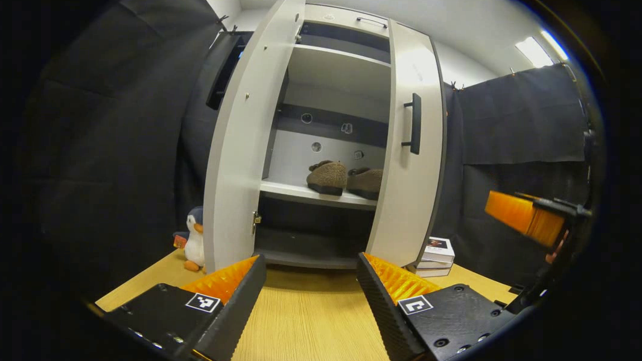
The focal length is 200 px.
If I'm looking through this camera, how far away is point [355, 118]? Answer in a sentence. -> In camera coordinates, point [355, 118] has a depth of 670mm.
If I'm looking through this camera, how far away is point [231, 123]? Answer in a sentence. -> In camera coordinates, point [231, 123] has a depth of 185mm.
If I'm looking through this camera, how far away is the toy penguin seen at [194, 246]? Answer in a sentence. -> In camera coordinates, the toy penguin seen at [194, 246] has a depth of 440mm.
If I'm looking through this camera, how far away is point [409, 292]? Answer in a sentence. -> In camera coordinates, point [409, 292] has a depth of 81mm.
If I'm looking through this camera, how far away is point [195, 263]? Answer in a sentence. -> In camera coordinates, point [195, 263] has a depth of 444mm.
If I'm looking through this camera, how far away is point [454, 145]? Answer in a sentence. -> In camera coordinates, point [454, 145] has a depth of 1026mm.
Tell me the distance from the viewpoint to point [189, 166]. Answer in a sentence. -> From where the picture was taken, point [189, 166] is about 751mm away.
